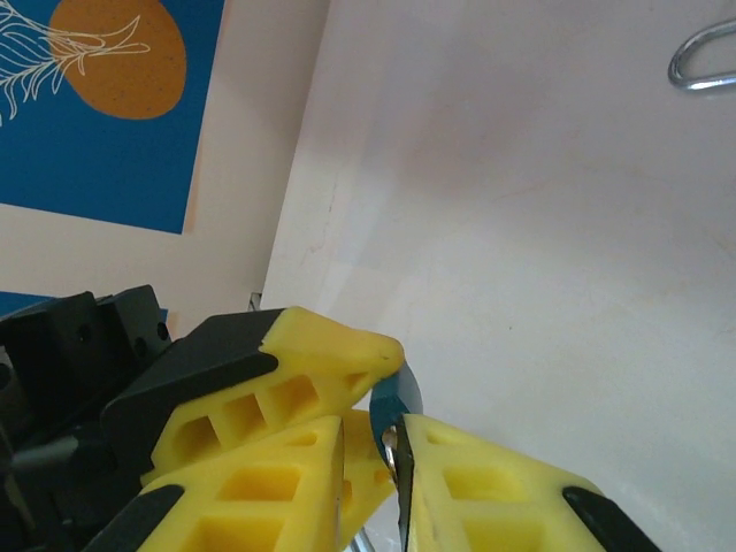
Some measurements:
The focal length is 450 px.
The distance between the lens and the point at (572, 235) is twenty centimetres.
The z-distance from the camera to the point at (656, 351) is sixteen centimetres.
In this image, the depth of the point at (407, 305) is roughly thirty-two centimetres.
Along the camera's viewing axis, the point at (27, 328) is eleven centimetres out.
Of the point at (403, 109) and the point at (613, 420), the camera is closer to the point at (613, 420).
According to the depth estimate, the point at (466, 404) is twenty-five centimetres from the camera.
